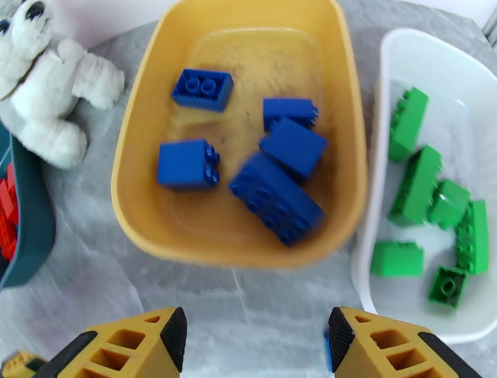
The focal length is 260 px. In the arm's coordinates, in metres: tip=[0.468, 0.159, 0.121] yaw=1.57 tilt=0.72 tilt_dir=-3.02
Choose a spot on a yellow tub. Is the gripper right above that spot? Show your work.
Yellow tub: pixel (280, 48)
Going straight down, the gripper lands at: (273, 286)
Offset right in the picture: about 0.015 m
Offset up in the picture: about 0.222 m
Picture right, in the arm's axes = (cos(yaw), sin(yaw)) = (cos(1.57), sin(1.57)) = (0.001, 1.000)
Picture up, in the arm's axes = (-sin(yaw), cos(yaw)) = (-1.000, 0.001)
Move = offset right * picture right + offset up * picture up = 0.015 * (0.001, 1.000) + 0.222 * (-1.000, 0.001) = (-0.222, 0.015) m
Goal = tip + move = (0.468, 0.159) + (-0.222, 0.015) = (0.246, 0.174) m
Distance to move = sqrt((-0.222)^2 + 0.015^2) = 0.223 m
Lined up (within 0.02 m)? 0.223 >= 0.02, so no
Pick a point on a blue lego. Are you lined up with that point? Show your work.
Blue lego: pixel (202, 89)
Going straight down, the gripper lands at: (273, 286)
Offset right in the picture: about -0.056 m
Offset up in the picture: about 0.162 m
Picture right, in the arm's axes = (cos(yaw), sin(yaw)) = (cos(1.57), sin(1.57)) = (0.001, 1.000)
Picture up, in the arm's axes = (-sin(yaw), cos(yaw)) = (-1.000, 0.001)
Move = offset right * picture right + offset up * picture up = -0.056 * (0.001, 1.000) + 0.162 * (-1.000, 0.001) = (-0.162, -0.056) m
Goal = tip + move = (0.468, 0.159) + (-0.162, -0.056) = (0.306, 0.103) m
Distance to move = sqrt((-0.162)^2 + (-0.056)^2) = 0.171 m
Lined up (within 0.02 m)? 0.171 >= 0.02, so no
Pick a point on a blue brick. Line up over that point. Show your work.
Blue brick: pixel (187, 164)
Going straight down, the gripper lands at: (273, 286)
Offset right in the picture: about -0.059 m
Offset up in the picture: about 0.090 m
Picture right, in the arm's axes = (cos(yaw), sin(yaw)) = (cos(1.57), sin(1.57)) = (0.001, 1.000)
Picture up, in the arm's axes = (-sin(yaw), cos(yaw)) = (-1.000, 0.001)
Move = offset right * picture right + offset up * picture up = -0.059 * (0.001, 1.000) + 0.090 * (-1.000, 0.001) = (-0.090, -0.059) m
Goal = tip + move = (0.468, 0.159) + (-0.090, -0.059) = (0.378, 0.100) m
Distance to move = sqrt((-0.090)^2 + (-0.059)^2) = 0.108 m
Lined up before the move (within 0.02 m)? 0.108 >= 0.02, so no
